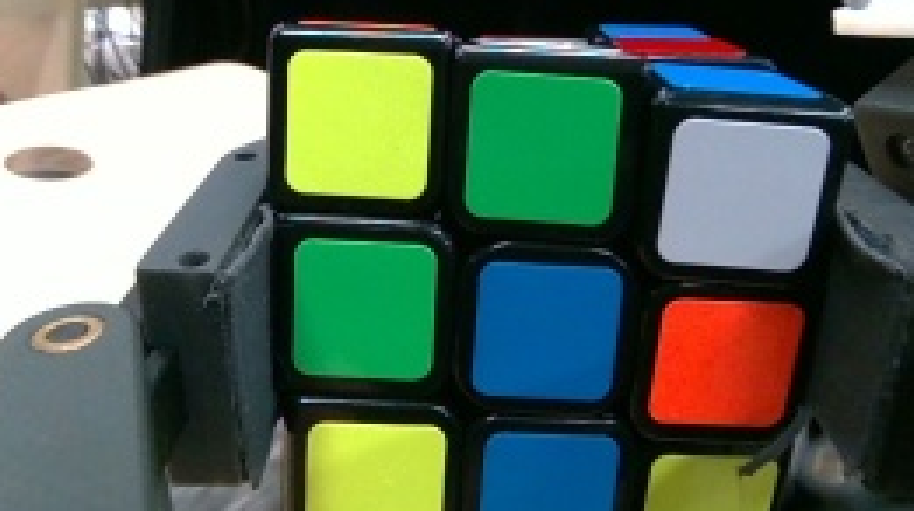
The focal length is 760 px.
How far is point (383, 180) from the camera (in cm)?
8.4
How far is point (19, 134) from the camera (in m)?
0.462
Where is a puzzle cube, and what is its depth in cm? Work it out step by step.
Pixel: (358, 75)
Endpoints: (353, 210), (361, 25)
Apparent span = √((361 - 353)² + (210 - 25)²) = 185 px
True span ≈ 2.0 cm
Depth = focal length · true span / apparent span = 760 · 2.0 / 185 = 8.2 cm
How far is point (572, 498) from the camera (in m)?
0.086
